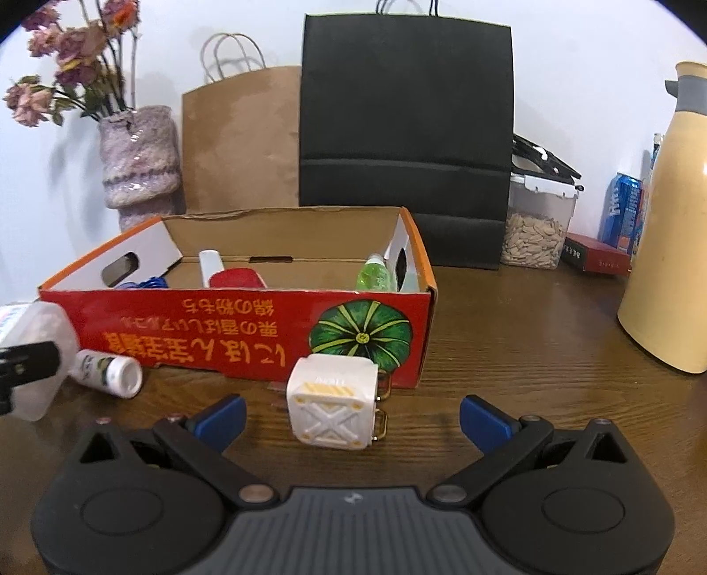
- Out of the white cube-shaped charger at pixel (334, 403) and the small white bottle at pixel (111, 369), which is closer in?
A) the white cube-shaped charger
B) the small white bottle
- A) the white cube-shaped charger
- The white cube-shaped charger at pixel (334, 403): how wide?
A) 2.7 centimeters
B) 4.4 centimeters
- B) 4.4 centimeters
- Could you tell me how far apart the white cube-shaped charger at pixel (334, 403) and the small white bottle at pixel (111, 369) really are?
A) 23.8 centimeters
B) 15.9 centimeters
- B) 15.9 centimeters
